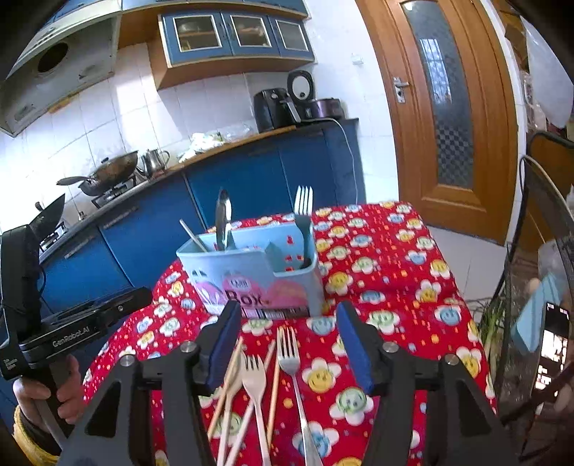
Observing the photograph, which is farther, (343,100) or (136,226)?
(343,100)

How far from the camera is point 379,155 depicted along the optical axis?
1371 mm

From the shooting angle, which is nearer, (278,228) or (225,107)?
(278,228)

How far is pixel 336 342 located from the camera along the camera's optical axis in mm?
232

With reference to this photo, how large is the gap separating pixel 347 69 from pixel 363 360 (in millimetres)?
1705

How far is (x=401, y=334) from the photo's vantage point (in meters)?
0.212

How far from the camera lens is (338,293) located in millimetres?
312

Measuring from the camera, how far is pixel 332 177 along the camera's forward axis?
1.308m

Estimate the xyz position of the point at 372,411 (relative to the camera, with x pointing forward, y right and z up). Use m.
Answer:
(0.150, 0.077, -0.149)

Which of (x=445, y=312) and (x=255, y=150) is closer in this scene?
(x=445, y=312)

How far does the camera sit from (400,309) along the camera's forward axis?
0.819 ft

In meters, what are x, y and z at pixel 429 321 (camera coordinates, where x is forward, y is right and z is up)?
(0.211, 0.168, -0.086)

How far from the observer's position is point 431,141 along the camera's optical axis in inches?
40.39

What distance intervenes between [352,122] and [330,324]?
4.940ft

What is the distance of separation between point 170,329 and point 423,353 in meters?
0.359

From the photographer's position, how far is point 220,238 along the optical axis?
1.013 ft

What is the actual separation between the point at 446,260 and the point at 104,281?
1657 mm
